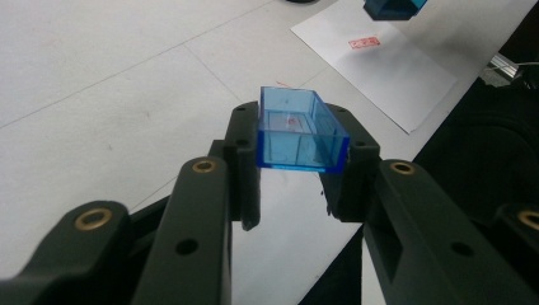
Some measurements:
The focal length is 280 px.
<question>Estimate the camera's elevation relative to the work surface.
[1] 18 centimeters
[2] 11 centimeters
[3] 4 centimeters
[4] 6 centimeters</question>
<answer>1</answer>
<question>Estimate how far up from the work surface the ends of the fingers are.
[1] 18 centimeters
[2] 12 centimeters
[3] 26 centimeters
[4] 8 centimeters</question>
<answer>4</answer>
